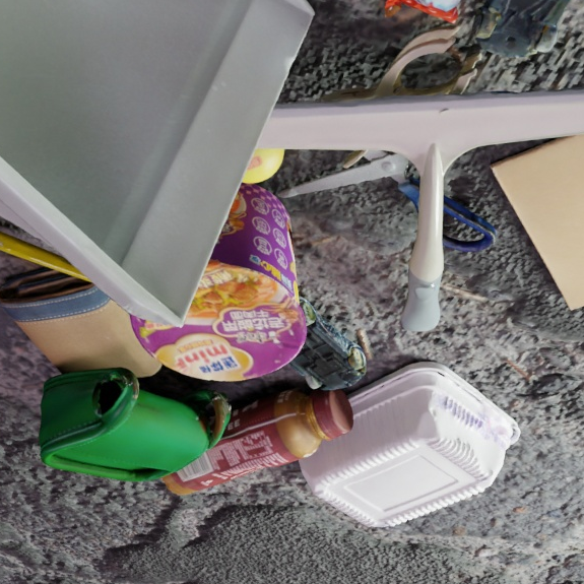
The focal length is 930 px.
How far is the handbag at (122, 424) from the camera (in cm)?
74.2
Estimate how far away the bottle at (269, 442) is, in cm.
78.4
